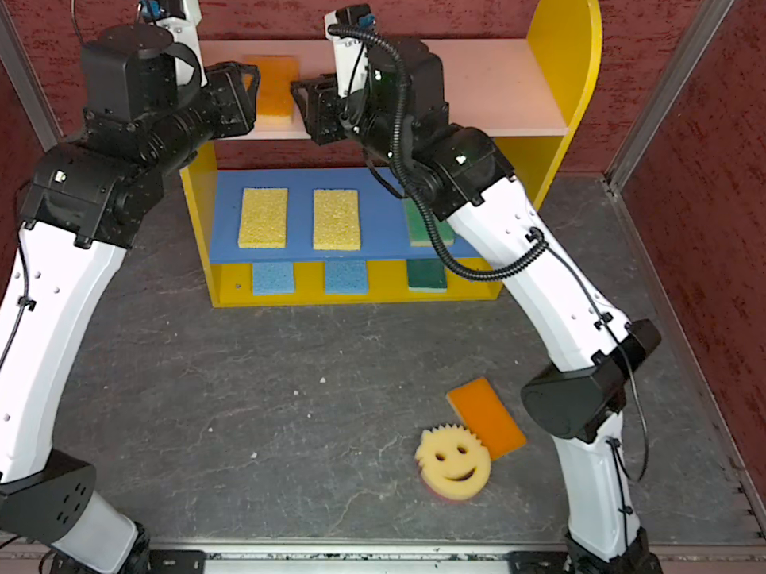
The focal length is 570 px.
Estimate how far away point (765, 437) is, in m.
0.863
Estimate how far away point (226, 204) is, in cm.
98.8
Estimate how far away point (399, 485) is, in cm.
83.6
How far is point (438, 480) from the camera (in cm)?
81.2
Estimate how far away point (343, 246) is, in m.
0.925
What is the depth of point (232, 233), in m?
0.946
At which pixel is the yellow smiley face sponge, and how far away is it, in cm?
(451, 461), 82.5 cm
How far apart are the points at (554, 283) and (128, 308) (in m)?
0.751
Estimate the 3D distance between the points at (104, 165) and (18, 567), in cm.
66.2
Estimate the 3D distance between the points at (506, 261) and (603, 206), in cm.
77.8
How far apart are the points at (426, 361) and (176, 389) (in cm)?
41.5
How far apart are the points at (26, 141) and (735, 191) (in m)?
1.268
